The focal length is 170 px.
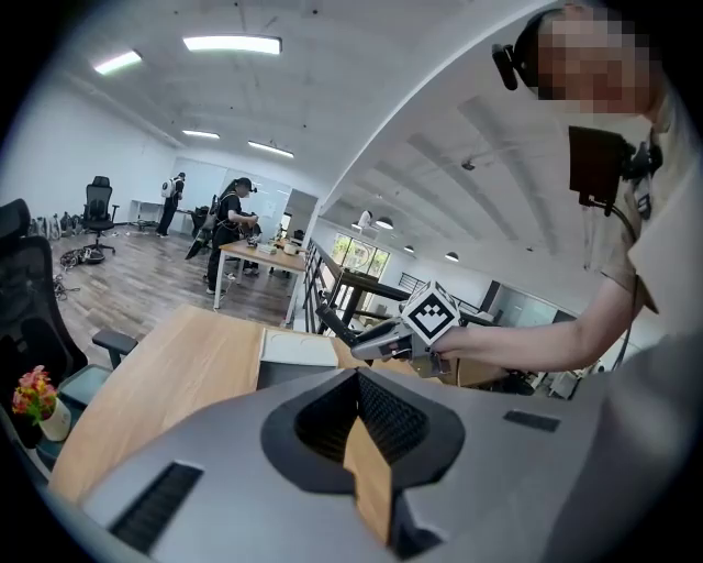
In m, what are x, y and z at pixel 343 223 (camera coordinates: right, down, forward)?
(-0.436, -2.494, 6.587)

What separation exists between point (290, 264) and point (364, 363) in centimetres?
152.5

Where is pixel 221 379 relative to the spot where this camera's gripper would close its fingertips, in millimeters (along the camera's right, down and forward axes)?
(-360, 201, 224)

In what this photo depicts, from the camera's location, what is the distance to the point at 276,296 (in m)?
2.64

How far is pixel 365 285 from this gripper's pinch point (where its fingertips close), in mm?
1013

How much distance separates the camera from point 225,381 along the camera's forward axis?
13.34 inches

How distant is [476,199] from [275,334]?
465.9 cm

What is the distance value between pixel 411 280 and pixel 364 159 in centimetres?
564.9

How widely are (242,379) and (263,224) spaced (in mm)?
5002

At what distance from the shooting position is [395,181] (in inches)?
158.69

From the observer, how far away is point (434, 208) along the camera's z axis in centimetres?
457.1

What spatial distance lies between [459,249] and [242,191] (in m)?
6.78

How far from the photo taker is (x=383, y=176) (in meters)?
4.01

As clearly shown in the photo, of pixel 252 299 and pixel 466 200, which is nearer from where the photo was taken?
pixel 252 299

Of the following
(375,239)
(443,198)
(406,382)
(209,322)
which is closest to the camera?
(406,382)

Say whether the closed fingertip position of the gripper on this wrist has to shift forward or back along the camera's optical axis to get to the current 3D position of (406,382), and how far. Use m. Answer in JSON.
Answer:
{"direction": "back", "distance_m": 0.023}

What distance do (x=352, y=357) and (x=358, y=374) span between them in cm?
63.8

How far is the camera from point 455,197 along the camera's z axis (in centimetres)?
359.7

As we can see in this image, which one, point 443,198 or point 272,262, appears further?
point 443,198

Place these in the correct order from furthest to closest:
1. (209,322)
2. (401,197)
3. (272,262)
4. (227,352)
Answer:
(401,197) → (272,262) → (209,322) → (227,352)

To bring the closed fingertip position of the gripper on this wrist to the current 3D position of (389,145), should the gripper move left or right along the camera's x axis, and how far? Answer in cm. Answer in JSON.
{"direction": "right", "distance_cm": 30.1}

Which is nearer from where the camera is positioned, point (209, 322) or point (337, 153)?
point (209, 322)

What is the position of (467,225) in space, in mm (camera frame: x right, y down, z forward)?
(3728, -1919, 4669)

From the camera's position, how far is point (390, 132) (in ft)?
3.30

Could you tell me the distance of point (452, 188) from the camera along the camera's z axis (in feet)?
10.96

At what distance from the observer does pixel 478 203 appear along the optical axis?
3239mm

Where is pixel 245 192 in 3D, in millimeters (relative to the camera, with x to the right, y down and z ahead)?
(-1372, -1158, 1726)
